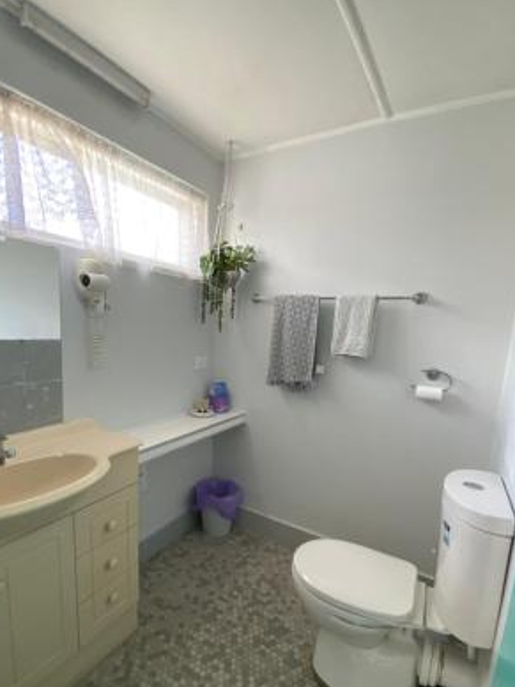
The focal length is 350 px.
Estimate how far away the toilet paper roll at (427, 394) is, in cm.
169.3
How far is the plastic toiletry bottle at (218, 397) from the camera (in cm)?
237.1
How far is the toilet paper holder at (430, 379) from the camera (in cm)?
174.9
